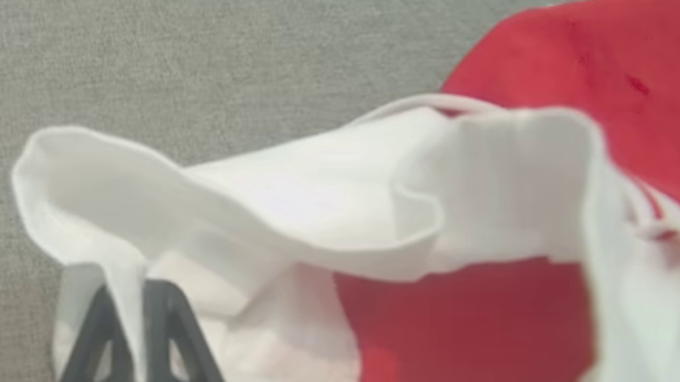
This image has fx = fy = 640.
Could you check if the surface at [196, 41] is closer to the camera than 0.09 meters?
No.
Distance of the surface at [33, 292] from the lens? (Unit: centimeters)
13.5
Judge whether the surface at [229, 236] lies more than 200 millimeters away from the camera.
No.
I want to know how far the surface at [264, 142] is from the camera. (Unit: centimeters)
18.8
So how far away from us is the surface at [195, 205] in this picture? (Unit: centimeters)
10.6
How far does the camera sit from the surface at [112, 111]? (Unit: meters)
0.179
